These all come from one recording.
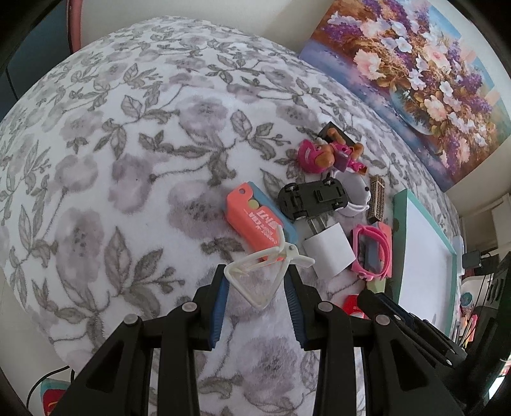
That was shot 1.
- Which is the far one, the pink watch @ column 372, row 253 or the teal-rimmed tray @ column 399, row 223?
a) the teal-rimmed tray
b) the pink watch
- a
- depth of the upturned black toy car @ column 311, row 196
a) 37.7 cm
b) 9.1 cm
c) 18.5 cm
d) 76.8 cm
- c
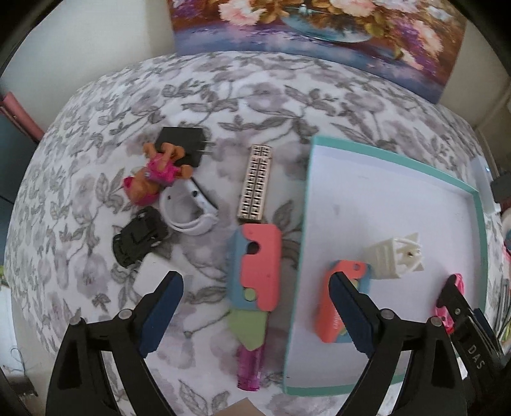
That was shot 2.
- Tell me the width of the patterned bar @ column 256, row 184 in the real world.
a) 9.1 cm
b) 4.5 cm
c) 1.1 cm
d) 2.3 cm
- d
